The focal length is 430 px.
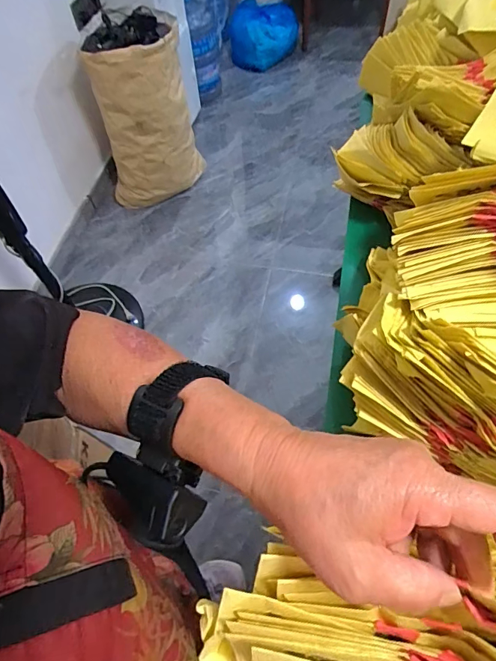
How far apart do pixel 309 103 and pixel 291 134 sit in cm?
26.2

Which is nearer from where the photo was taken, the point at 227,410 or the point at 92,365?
the point at 227,410

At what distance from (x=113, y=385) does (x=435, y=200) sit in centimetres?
35.9

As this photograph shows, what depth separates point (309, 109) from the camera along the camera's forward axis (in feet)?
6.98

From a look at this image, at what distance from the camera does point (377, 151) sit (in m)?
0.64

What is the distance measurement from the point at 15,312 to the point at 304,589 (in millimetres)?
245

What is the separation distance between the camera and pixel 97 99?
141.0 centimetres

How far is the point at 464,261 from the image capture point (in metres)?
0.39

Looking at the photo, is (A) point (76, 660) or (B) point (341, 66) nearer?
(A) point (76, 660)

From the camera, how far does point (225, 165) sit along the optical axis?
1928mm

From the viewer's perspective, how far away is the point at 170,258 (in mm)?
1688

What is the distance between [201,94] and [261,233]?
3.196 ft

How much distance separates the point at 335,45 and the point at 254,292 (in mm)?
1721

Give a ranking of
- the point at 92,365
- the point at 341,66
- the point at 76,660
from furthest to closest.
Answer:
the point at 341,66, the point at 92,365, the point at 76,660

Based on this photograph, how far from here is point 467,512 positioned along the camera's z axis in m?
0.19

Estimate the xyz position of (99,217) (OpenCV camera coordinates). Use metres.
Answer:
(-0.631, -0.483, 1.821)

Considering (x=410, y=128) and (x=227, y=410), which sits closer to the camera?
(x=227, y=410)

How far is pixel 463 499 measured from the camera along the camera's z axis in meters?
0.20

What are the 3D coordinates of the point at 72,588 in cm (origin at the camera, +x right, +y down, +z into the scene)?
(-8.2, 12.0, 21.1)

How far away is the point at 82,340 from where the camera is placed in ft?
0.97

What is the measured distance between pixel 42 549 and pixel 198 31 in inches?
86.68

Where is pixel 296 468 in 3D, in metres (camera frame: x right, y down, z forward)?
(0.024, 0.067, 0.214)

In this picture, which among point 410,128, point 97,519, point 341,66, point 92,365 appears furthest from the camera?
point 341,66
